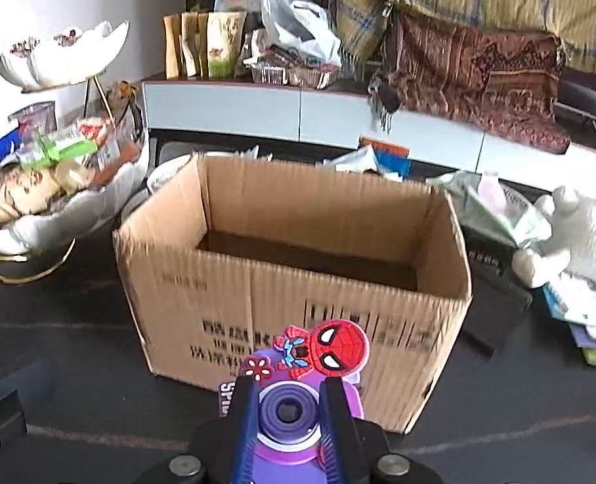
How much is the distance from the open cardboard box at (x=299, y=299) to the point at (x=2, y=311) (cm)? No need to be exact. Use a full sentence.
Taking depth into account, the open cardboard box at (x=299, y=299) and the point at (x=2, y=311) are 39 centimeters apart.
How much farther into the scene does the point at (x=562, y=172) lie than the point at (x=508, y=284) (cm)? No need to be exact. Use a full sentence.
Measured from the camera, the point at (x=562, y=172) sits behind the point at (x=508, y=284) by 81 centimeters.
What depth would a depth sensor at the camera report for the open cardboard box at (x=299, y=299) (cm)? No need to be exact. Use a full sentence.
The open cardboard box at (x=299, y=299) appears at a camera distance of 24 centimeters.
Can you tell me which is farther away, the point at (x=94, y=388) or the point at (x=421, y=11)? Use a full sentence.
For the point at (x=94, y=388) versus the point at (x=421, y=11), the deeper object is the point at (x=421, y=11).
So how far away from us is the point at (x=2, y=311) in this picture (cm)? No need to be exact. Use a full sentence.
From the lens, the point at (x=2, y=311) is about 39 centimeters away.
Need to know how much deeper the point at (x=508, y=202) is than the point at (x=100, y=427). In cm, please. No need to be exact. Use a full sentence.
With the point at (x=100, y=427) set to zero depth, the point at (x=508, y=202) sits at 15 centimeters.
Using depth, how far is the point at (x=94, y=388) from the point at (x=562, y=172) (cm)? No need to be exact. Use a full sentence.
The Euclidean distance from the point at (x=94, y=388) to the point at (x=562, y=172) measures 150 centimeters.
